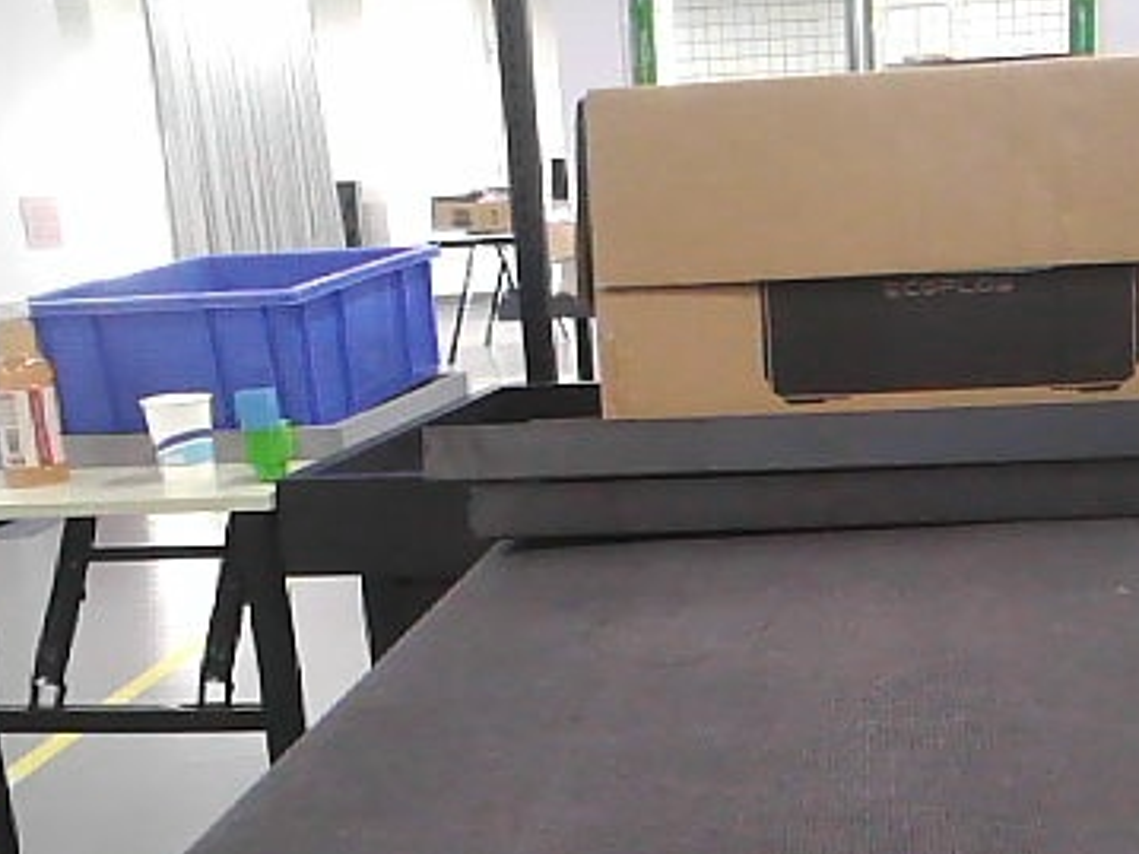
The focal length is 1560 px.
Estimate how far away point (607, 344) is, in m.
1.072
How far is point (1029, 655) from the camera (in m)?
0.761
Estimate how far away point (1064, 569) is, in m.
0.901
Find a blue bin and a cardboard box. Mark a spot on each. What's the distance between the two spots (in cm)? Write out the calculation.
Blue bin: pixel (334, 328), depth ≈ 167.4 cm
Cardboard box: pixel (1016, 233), depth ≈ 99.1 cm
Gap in the image plane ≈ 60.4 cm
Depth gap = 167.4 - 99.1 = 68.3 cm
Total distance = √(gap in the image plane² + depth gap²) = √(60.4² + 68.3²) = 91.2 cm
